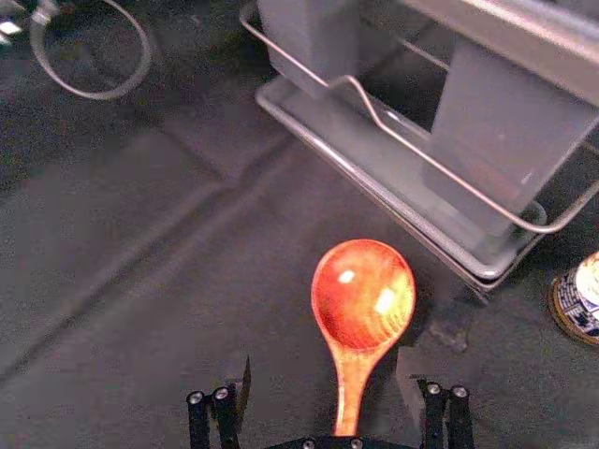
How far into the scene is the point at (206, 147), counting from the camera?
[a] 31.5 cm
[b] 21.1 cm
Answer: [a]
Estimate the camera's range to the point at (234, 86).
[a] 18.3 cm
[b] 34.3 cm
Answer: [b]
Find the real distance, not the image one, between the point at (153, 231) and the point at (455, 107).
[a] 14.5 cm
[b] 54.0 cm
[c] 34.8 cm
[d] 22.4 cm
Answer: [d]
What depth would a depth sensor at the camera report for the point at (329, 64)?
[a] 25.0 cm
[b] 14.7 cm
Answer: [a]
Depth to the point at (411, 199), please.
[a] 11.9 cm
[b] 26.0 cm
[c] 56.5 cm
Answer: [b]
